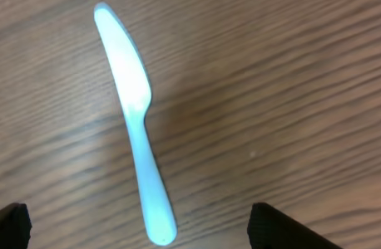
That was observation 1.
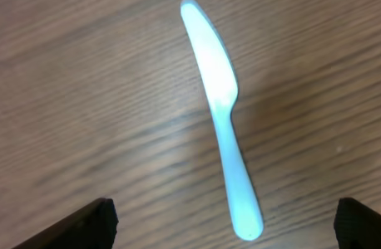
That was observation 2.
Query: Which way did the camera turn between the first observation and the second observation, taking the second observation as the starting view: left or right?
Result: Right.
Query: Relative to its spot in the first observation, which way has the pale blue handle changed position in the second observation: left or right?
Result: Right.
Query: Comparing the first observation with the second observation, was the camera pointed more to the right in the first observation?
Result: Yes.
